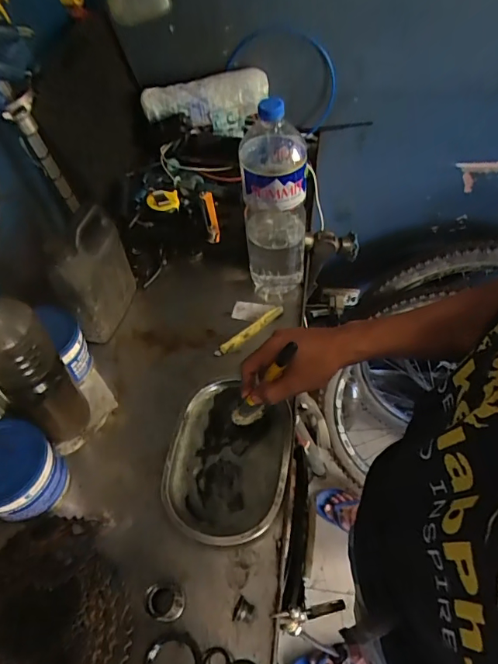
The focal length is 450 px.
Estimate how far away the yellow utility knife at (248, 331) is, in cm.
72.4
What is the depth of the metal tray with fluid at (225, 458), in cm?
59.7
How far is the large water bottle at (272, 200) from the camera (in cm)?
66.4
